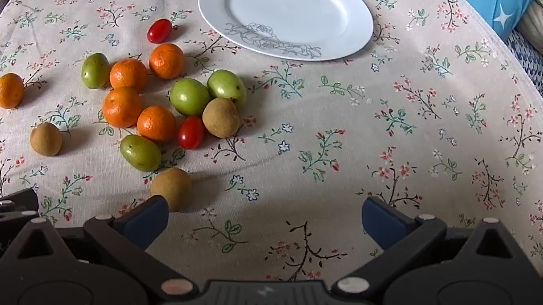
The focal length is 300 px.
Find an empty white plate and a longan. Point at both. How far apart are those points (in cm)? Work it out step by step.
Empty white plate: pixel (286, 10), depth ≈ 33.4 cm
Longan: pixel (171, 189), depth ≈ 17.9 cm
Offset across the image ≈ 19.6 cm
Depth offset = 33.4 - 17.9 = 15.5 cm
Total distance = √(offset across the image² + depth offset²) = √(19.6² + 15.5²) = 25.0 cm
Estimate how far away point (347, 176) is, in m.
0.222
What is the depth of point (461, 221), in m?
0.207
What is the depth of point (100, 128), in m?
0.223
